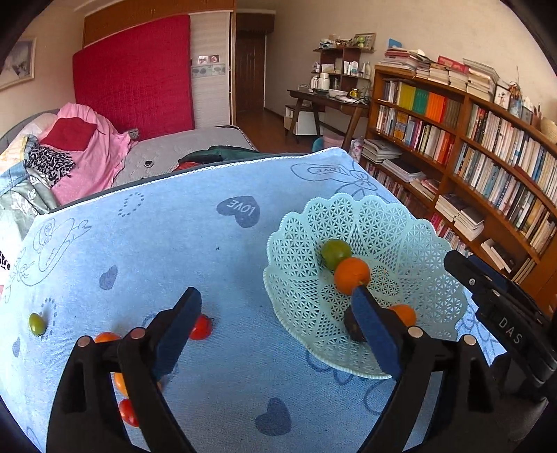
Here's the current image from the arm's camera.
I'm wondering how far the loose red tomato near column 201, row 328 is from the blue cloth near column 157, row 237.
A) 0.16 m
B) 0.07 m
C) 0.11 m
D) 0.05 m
A)
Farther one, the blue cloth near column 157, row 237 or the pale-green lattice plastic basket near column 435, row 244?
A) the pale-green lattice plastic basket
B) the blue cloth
B)
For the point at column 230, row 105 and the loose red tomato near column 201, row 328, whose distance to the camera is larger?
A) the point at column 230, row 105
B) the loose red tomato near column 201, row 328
A)
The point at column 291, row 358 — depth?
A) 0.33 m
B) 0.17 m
B)
